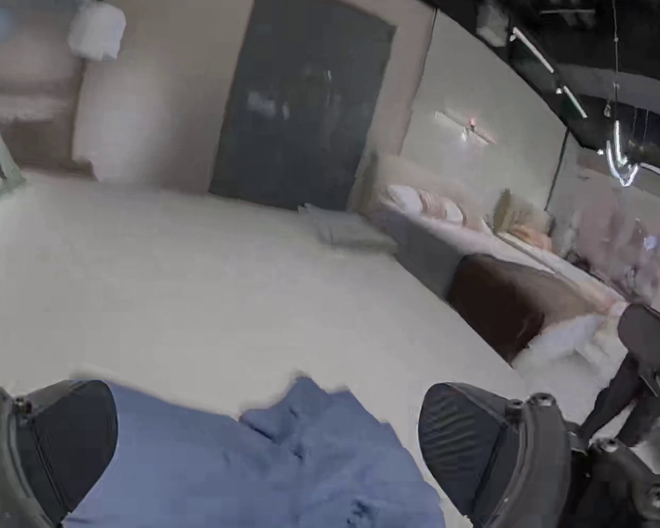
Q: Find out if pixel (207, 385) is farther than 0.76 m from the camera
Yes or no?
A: no
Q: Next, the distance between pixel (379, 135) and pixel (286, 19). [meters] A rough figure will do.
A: 1.49 m
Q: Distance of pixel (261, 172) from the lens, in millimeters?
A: 2682 mm
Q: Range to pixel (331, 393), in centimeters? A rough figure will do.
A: 43 cm
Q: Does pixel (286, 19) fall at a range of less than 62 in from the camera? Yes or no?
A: no
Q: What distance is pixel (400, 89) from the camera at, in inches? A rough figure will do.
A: 110 in
